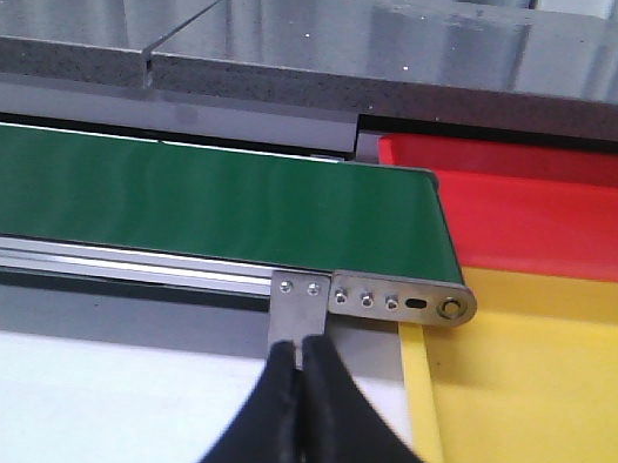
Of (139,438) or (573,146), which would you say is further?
(573,146)

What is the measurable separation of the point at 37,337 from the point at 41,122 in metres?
0.369

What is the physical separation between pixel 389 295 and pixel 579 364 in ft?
0.480

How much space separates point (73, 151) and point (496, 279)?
1.048 feet

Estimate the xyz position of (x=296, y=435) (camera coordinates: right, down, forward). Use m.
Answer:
(-0.002, 0.028, 0.081)

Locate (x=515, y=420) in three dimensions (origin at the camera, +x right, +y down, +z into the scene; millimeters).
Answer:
(115, 106, 330)

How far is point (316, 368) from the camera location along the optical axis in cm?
9.8

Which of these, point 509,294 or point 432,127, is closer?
point 509,294

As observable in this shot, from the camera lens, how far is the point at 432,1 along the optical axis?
102.7 centimetres

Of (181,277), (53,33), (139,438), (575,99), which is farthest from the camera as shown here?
(53,33)

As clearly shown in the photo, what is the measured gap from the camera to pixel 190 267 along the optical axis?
32.4 cm

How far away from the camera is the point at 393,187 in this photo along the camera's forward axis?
1.387ft

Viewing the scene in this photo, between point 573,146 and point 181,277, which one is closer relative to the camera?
point 181,277

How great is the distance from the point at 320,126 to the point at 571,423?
390mm

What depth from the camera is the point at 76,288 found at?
0.399 metres

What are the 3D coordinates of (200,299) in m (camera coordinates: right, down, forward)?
(-0.076, 0.047, 0.402)

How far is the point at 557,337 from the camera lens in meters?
0.397

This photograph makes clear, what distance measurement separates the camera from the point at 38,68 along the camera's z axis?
0.596 m

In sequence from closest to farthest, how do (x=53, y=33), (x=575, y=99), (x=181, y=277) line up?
(x=181, y=277)
(x=575, y=99)
(x=53, y=33)

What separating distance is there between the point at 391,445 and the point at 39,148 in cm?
41.6

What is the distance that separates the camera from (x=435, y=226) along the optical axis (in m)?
0.377

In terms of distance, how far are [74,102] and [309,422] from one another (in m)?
0.622

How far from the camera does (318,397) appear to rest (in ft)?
0.291
